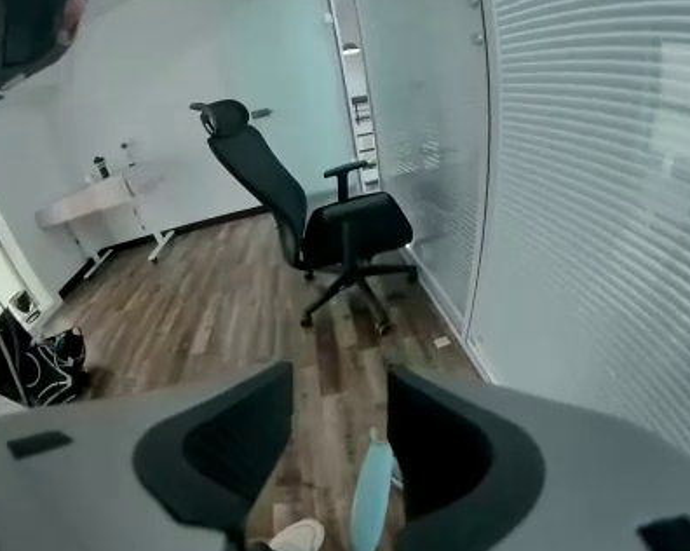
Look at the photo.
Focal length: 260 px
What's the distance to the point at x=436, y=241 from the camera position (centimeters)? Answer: 114 cm.
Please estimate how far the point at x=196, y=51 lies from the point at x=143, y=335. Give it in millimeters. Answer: 2406 mm.
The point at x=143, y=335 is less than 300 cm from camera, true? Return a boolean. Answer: True
